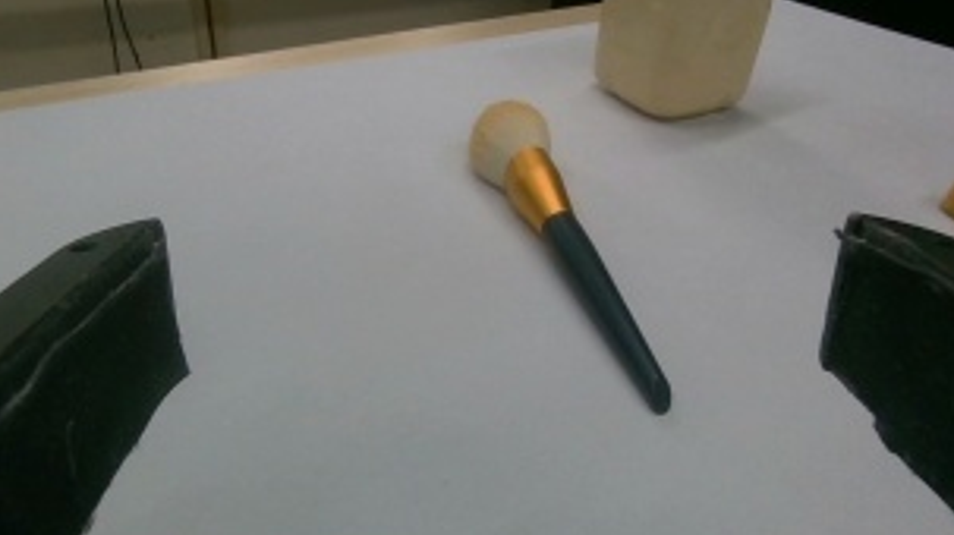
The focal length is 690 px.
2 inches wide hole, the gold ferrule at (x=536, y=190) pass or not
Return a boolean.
True
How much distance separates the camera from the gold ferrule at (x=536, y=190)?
12 inches
